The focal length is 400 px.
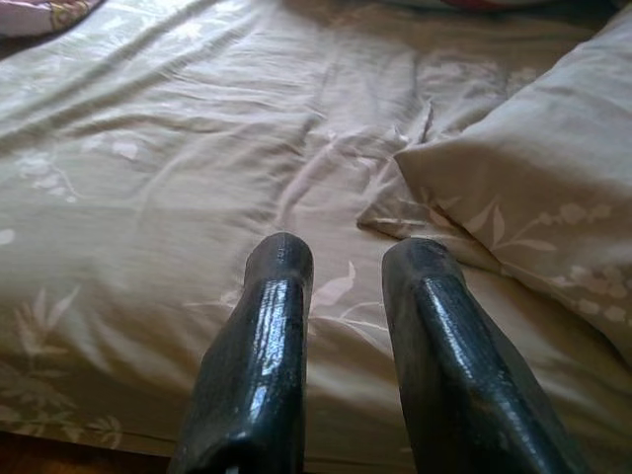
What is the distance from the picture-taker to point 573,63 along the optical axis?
1.281 feet

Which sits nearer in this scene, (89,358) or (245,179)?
(89,358)

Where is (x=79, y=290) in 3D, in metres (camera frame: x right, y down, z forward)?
(-0.185, 0.042, 0.303)

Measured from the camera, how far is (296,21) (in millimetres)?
587

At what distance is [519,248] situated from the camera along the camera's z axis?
29.6 cm

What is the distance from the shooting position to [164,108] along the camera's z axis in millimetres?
435

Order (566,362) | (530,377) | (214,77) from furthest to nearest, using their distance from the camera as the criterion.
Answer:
(214,77) > (566,362) > (530,377)

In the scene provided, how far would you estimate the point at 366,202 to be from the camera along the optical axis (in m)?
0.366

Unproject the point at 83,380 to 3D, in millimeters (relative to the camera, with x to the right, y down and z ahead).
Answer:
(-185, 112, 306)

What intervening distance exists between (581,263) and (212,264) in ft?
0.873

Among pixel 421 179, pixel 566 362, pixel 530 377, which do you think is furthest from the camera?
pixel 421 179

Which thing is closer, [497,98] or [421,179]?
[421,179]

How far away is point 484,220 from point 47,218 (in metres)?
0.359

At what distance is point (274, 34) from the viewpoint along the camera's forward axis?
559 millimetres

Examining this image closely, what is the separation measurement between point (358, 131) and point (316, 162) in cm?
6.4

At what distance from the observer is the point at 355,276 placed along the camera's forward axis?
0.316 meters

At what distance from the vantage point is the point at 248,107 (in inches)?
17.58

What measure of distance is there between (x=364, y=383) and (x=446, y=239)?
0.136 meters

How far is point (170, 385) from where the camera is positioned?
0.950 feet

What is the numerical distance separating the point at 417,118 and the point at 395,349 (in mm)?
407

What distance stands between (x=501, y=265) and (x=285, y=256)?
0.271m

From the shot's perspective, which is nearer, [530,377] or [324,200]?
[530,377]

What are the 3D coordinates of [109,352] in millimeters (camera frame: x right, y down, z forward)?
(-156, 85, 291)
